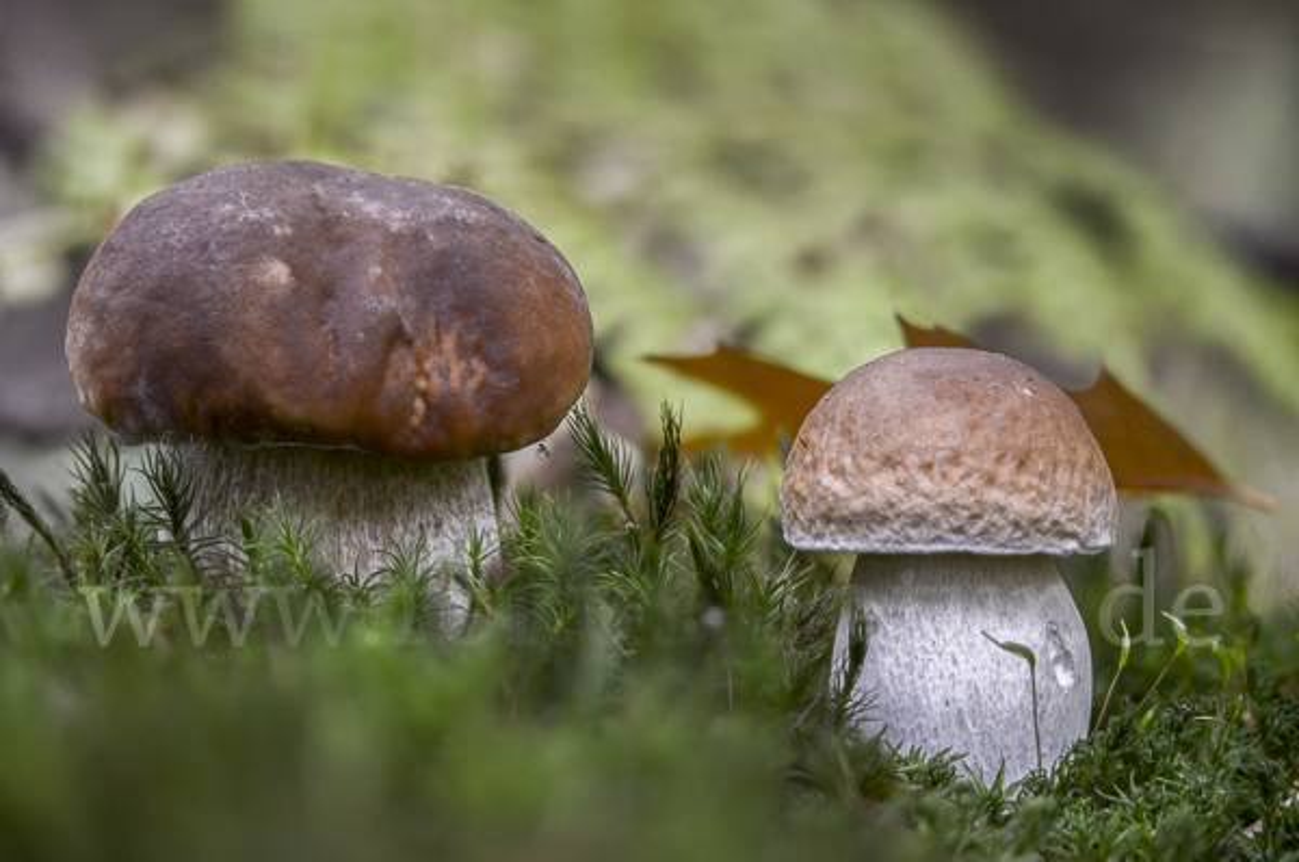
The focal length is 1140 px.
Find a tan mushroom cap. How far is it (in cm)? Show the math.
Position in the image: (327, 315)
Opposite edges: (72, 306), (592, 332)
Apparent span = √((592 − 72)² + (332 − 306)²) = 521 px
Real span ≈ 8.5 cm
Depth = focal length × real span ÷ apparent span = 1140 × 8.5 ÷ 521 = 18.6 cm
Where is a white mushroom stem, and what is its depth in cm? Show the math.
Position in the image: (353, 505)
Opposite edges: (191, 473), (496, 533)
Apparent span = √((496 − 191)² + (533 − 473)²) = 311 px
Real span ≈ 5.7 cm
Depth = focal length × real span ÷ apparent span = 1140 × 5.7 ÷ 311 = 20.9 cm
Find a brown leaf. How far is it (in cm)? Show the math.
Position in the image: (1098, 403)
Opposite edges: (652, 360), (1271, 503)
Apparent span = √((1271 − 652)² + (503 − 360)²) = 635 px
Real span ≈ 12.8 cm
Depth = focal length × real span ÷ apparent span = 1140 × 12.8 ÷ 635 = 23.0 cm
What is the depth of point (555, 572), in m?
0.18
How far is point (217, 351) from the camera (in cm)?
17.8
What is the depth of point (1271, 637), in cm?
24.4
